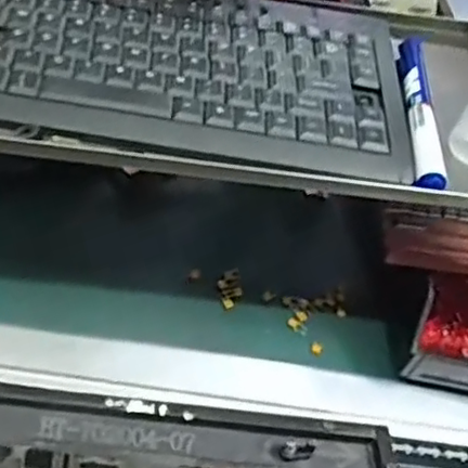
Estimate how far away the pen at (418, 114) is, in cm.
42.3
